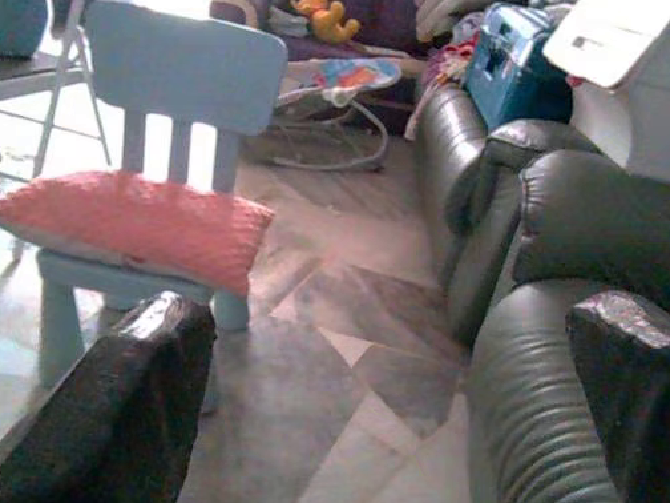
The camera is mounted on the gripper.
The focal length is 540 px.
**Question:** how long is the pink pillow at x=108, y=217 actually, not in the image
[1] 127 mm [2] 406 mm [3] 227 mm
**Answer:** 2

